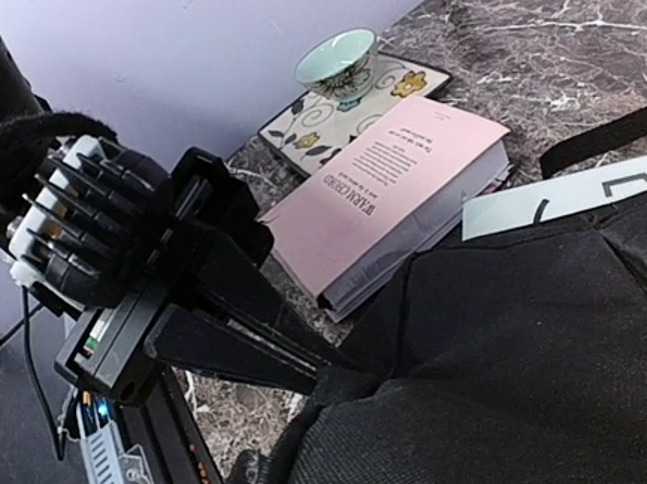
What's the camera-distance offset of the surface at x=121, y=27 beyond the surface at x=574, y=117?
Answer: 19.0 cm
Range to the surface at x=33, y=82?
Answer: 60.0 cm
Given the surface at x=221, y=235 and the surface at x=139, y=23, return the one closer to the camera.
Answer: the surface at x=221, y=235
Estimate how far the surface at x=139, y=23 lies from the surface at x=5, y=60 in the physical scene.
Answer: 56.6 cm
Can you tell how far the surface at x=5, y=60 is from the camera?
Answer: 15.1 cm
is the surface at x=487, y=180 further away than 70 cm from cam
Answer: nope
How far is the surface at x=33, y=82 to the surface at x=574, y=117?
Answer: 66.5 cm
